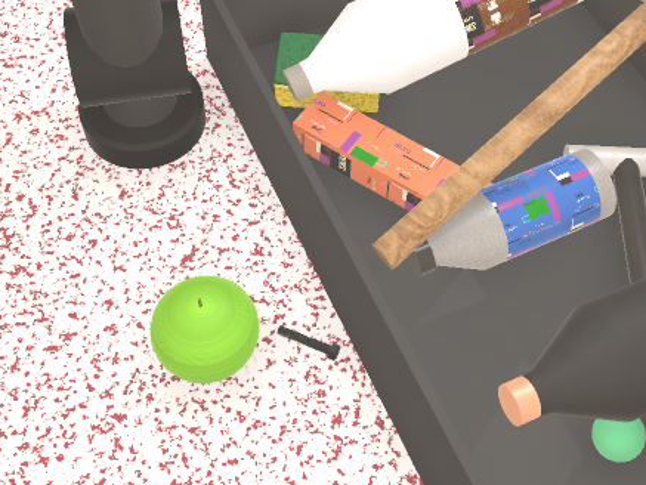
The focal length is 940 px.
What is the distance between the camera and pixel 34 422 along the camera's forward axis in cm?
74.4

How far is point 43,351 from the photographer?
774 millimetres

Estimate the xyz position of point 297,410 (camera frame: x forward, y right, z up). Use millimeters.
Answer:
(748, -19, -129)

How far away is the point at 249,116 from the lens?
84.4cm

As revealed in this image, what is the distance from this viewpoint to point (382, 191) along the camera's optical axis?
84.2 centimetres

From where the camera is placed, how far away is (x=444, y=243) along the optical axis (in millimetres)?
733

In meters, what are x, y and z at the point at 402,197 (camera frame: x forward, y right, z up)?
(0.829, 0.070, 0.040)

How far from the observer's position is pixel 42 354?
0.77 meters

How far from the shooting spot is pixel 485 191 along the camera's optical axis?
0.74 metres

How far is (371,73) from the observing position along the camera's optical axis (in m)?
0.81

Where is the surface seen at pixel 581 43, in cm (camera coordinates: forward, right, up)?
(95.0, 26.8, 20.6)

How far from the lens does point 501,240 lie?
2.391ft
